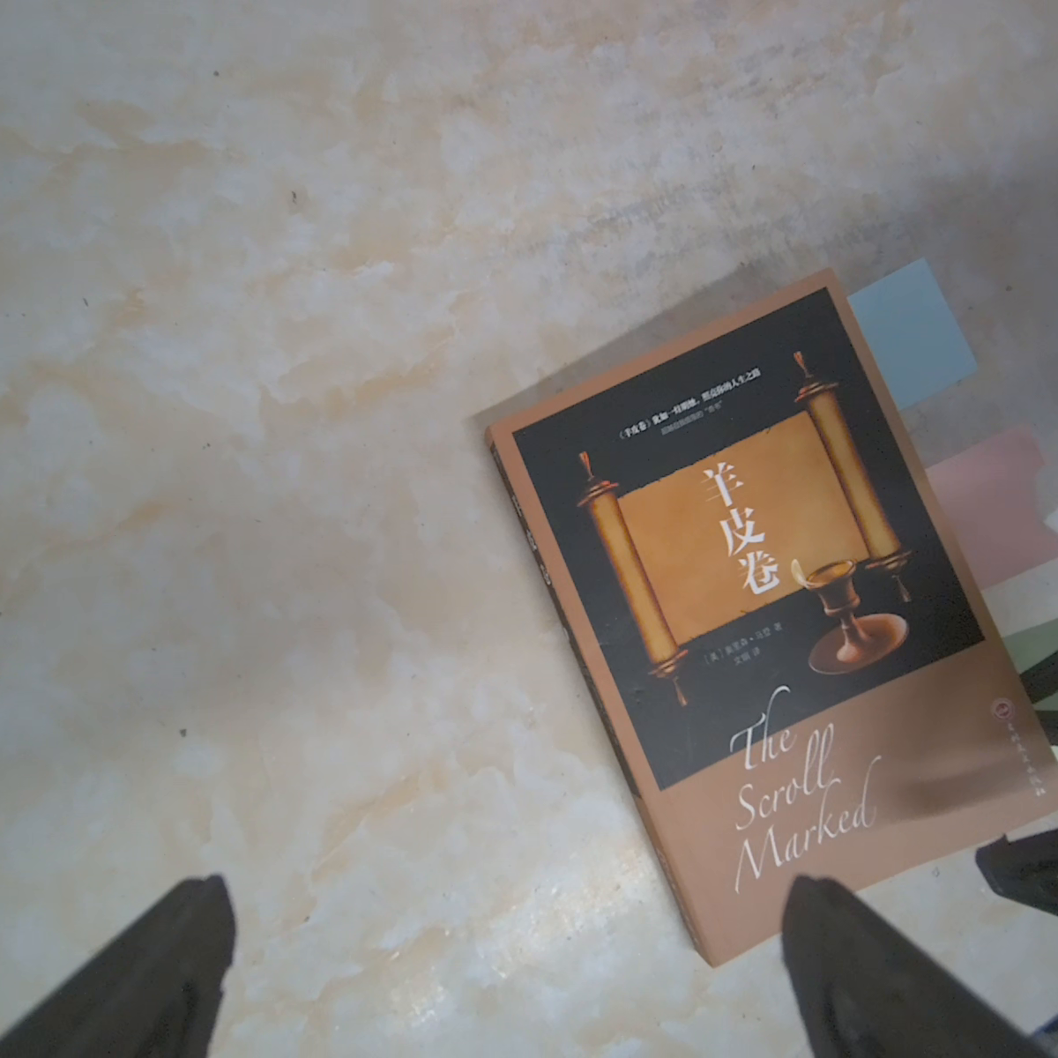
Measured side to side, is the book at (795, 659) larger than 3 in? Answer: yes
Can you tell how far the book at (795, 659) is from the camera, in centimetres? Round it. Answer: 21 cm
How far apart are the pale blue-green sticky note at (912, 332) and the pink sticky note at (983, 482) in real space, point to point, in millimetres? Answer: 70 mm
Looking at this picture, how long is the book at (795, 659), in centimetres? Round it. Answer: 19 cm
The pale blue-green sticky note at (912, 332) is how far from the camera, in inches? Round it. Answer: 10 in
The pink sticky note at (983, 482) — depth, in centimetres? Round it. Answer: 26 cm
